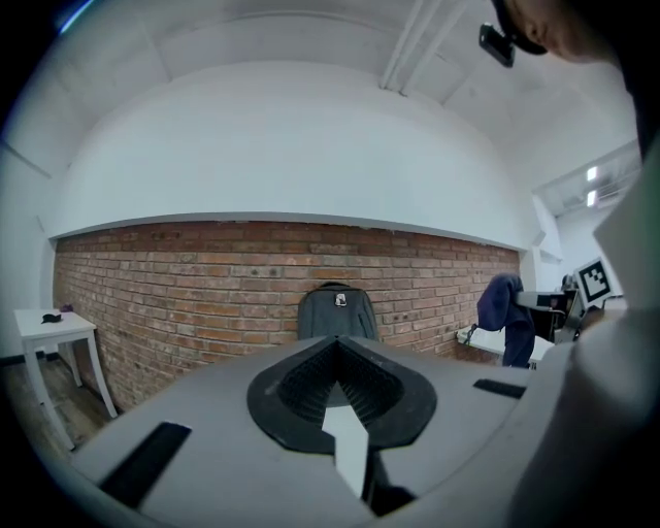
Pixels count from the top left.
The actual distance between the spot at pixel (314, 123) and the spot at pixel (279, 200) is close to 49.7 cm.
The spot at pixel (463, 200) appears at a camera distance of 77.6 cm.
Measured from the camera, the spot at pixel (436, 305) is 79.3 cm away.
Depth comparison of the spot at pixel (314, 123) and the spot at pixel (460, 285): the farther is the spot at pixel (460, 285).
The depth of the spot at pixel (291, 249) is 69.5 cm.
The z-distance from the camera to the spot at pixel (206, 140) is 52.7 cm.
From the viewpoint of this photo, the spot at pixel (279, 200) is 56.2 cm away.
